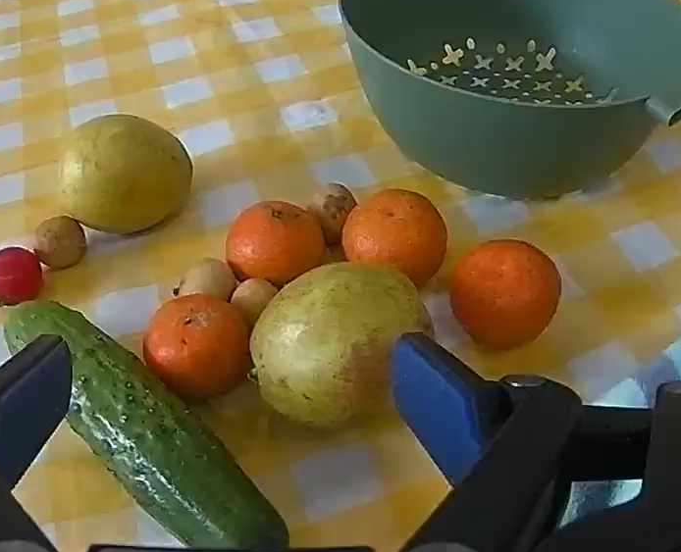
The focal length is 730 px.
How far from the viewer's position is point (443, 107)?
0.316 metres

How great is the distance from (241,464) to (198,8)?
37.6cm

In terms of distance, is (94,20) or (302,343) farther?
(94,20)

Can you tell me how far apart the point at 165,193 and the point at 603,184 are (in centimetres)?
23.2

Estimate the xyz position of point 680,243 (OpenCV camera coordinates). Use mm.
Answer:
(177, -12, 352)

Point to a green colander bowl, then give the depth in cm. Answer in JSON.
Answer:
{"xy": [517, 68], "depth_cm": 45.6}

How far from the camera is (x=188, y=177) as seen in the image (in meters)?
0.355

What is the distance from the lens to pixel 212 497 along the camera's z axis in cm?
23.5

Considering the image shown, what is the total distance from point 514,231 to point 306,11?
0.837 ft

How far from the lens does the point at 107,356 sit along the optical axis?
10.67 inches

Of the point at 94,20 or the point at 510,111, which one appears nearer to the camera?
the point at 510,111

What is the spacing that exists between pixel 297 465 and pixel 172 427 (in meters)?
0.055

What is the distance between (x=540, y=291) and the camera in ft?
0.957

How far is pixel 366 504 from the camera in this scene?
0.268 meters

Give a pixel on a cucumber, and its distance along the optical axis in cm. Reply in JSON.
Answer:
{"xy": [144, 436], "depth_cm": 24.8}

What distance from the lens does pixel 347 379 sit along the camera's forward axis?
0.832ft

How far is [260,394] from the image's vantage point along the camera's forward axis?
27.5 centimetres

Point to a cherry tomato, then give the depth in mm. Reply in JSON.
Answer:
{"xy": [14, 275], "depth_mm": 321}

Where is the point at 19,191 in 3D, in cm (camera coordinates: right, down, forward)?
(-18.2, -4.5, 38.7)

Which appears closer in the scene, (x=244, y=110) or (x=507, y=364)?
(x=507, y=364)
